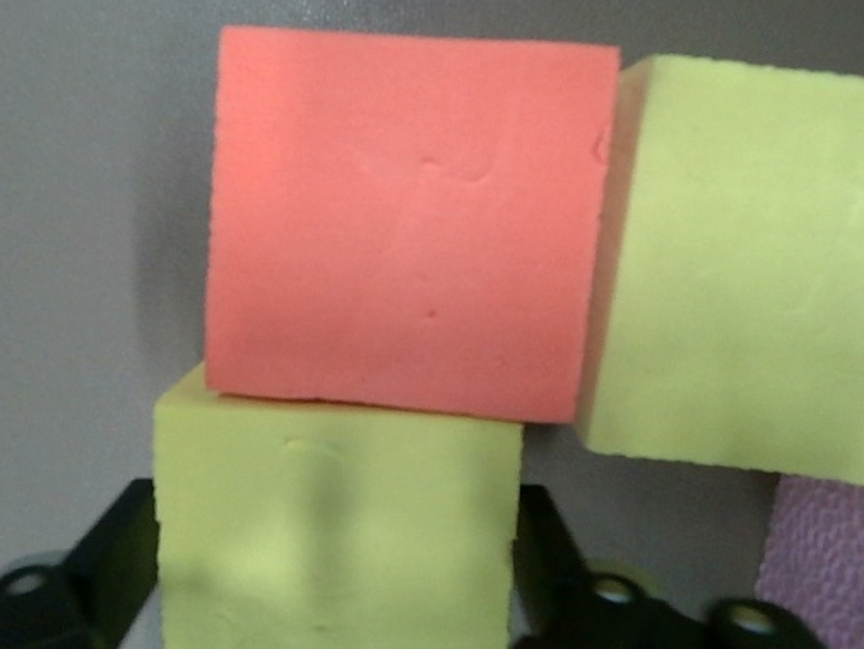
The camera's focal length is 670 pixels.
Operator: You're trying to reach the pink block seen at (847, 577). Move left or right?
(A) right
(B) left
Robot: (A) right
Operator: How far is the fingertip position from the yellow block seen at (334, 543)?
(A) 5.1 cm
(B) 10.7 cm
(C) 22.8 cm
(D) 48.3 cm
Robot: (A) 5.1 cm
